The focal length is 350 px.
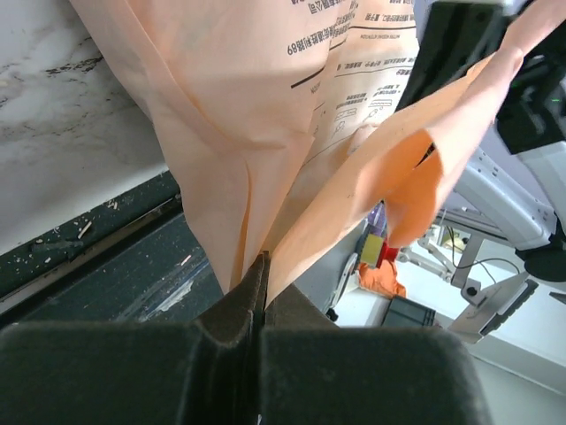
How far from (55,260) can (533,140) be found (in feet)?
1.478

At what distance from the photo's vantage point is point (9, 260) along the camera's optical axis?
149 millimetres

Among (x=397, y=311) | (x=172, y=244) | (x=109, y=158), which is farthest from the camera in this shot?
(x=397, y=311)

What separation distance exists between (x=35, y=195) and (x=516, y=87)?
423mm

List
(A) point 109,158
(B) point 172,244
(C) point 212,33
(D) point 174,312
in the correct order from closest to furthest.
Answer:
(C) point 212,33 → (A) point 109,158 → (B) point 172,244 → (D) point 174,312

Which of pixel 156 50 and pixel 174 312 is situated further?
pixel 174 312

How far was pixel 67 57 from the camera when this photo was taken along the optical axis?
0.453 feet

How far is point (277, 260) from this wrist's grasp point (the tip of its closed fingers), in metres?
0.024

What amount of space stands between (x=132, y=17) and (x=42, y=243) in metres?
0.111

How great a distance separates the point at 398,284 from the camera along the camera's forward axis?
2.690 meters

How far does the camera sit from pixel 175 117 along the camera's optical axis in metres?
0.146

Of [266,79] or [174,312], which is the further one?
[174,312]

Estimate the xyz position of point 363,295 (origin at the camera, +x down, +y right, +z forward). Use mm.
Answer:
(607, 601, 2681)

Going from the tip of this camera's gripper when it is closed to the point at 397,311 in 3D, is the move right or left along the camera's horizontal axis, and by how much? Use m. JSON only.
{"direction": "right", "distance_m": 0.810}

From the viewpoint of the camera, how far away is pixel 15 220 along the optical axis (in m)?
0.142

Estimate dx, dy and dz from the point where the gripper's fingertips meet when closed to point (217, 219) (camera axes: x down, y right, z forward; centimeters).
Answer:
(-1.8, -2.5, 1.1)

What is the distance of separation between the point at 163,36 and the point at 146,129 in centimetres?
6.7

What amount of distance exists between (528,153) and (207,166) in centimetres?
40.4

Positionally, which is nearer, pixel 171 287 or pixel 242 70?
pixel 242 70

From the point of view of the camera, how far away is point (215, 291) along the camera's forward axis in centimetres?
31.9

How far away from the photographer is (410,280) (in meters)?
2.743

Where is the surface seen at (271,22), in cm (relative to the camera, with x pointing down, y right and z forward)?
(-7.2, -0.5, 12.8)

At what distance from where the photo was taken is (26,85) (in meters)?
0.129

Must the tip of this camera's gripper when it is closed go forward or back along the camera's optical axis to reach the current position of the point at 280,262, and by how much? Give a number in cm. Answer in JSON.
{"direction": "back", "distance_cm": 2.7}

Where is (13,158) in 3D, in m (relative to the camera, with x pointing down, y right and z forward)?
(-0.023, -0.106, 0.134)

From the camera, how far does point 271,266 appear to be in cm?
12.5
